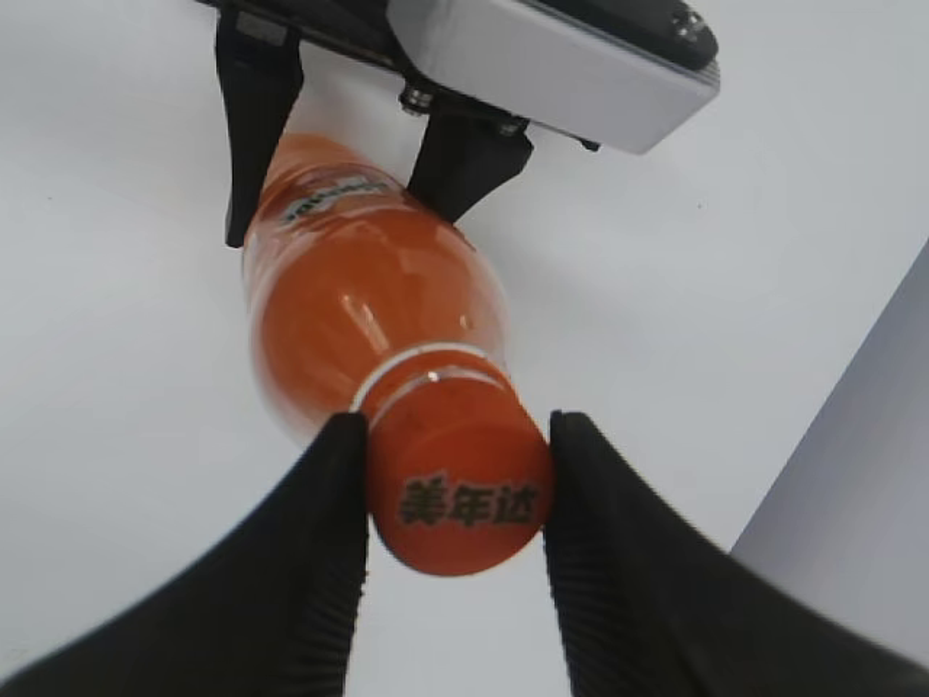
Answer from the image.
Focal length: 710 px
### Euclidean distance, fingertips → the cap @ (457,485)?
17 mm

